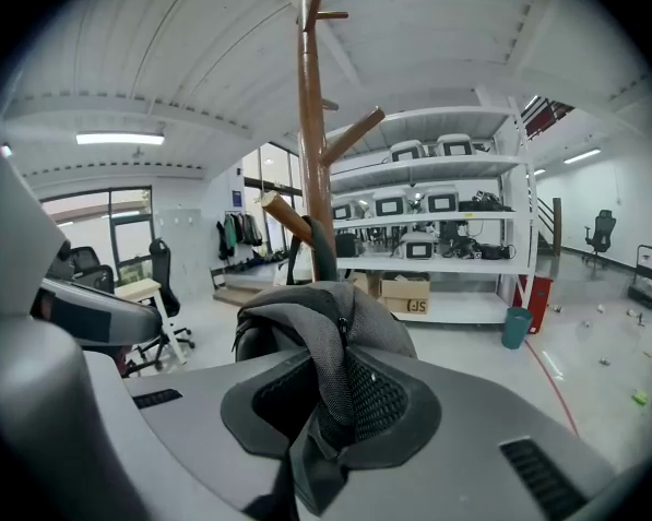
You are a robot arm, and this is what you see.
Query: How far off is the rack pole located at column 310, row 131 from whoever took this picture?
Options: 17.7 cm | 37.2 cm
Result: 17.7 cm
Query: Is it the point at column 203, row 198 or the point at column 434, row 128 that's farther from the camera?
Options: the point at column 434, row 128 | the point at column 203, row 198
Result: the point at column 203, row 198
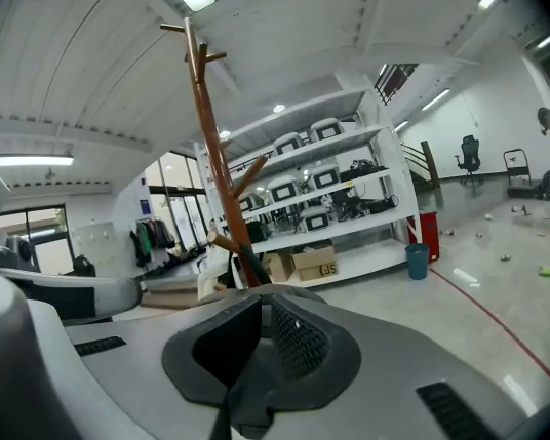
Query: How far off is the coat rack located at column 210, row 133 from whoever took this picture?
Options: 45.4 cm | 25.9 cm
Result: 25.9 cm
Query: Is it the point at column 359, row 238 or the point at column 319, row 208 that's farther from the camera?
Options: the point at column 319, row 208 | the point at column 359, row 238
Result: the point at column 359, row 238
